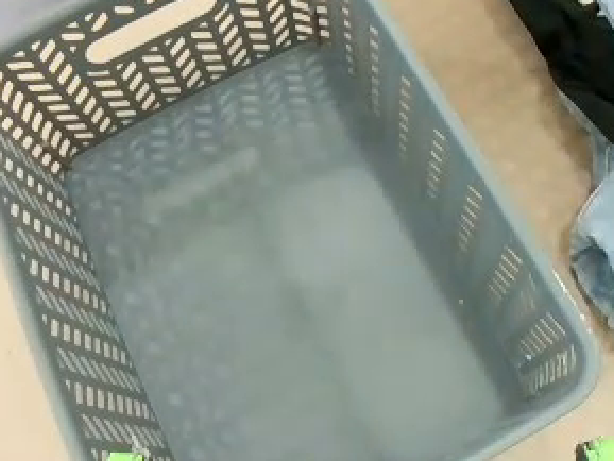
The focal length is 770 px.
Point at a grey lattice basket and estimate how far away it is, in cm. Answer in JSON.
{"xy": [285, 289], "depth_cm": 45.5}
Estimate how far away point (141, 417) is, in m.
0.408
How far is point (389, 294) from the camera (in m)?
0.448
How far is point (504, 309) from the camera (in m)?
0.392
